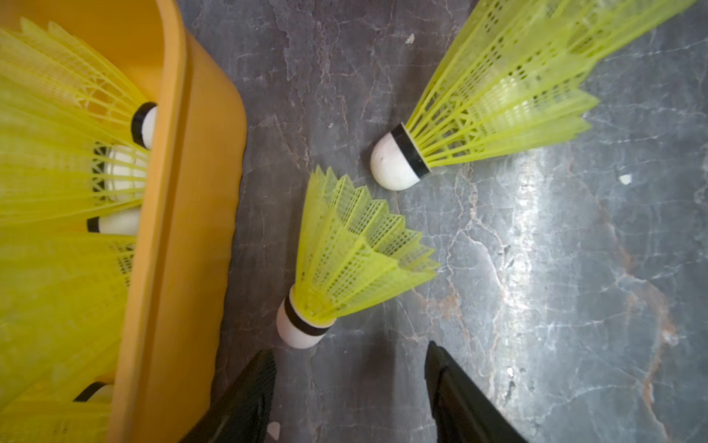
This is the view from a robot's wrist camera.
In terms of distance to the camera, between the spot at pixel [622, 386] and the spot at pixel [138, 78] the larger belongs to the spot at pixel [138, 78].
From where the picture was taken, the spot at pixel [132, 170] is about 0.119 meters away.
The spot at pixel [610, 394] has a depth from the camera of 0.113 meters.
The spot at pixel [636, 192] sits 0.117 meters from the camera.
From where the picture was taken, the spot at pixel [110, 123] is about 0.130 meters away.
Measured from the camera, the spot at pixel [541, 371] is 0.119 meters away.
